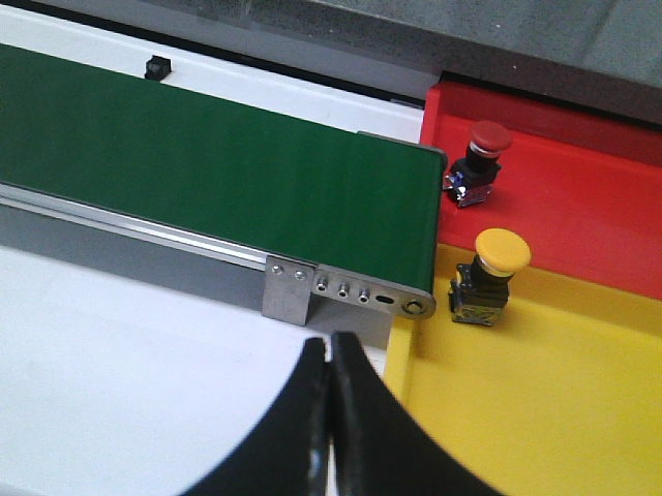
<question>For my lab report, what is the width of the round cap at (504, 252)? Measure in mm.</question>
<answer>36 mm wide.</answer>
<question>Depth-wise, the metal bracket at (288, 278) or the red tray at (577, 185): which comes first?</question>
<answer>The nearer one is the metal bracket.</answer>
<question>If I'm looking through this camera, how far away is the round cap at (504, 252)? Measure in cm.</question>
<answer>Depth: 34.6 cm.</answer>
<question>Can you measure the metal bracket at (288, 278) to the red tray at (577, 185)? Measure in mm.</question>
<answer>Estimated: 357 mm.</answer>
